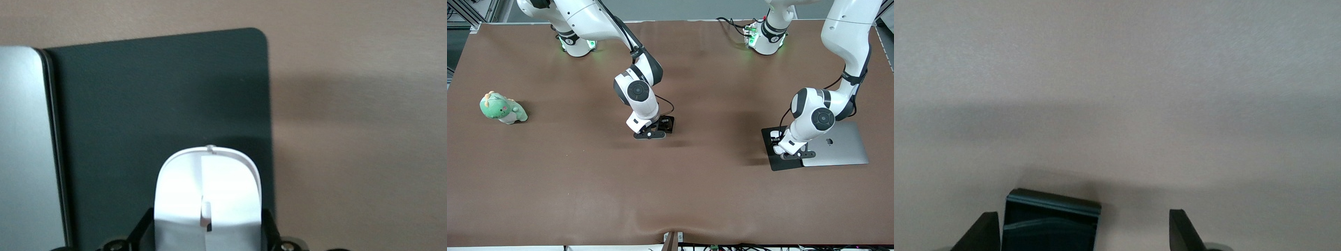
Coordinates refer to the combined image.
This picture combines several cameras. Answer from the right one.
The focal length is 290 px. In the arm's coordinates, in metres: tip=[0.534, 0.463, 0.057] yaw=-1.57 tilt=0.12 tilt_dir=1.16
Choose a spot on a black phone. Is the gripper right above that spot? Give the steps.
Black phone: at (1050, 245)
Where the gripper would land: (1096, 183)
Gap right in the image ≈ -0.034 m
Gap up in the image ≈ -0.043 m
Image right, in the arm's axes = (cos(yaw), sin(yaw)) = (cos(-1.57), sin(-1.57)) = (0.001, -1.000)
Image up, in the arm's axes = (-sin(yaw), cos(yaw)) = (1.000, 0.001)
Move = gap right × image right + gap up × image up = -0.034 × (0.001, -1.000) + (-0.043) × (1.000, 0.001) = (-0.043, 0.034) m
Goal = tip + move = (0.534, 0.463) + (-0.043, 0.034) = (0.491, 0.497) m
Distance to move = √((-0.043)² + 0.034²) = 0.055 m
Lined up (within 0.02 m)? 0.055 ≥ 0.02, so no
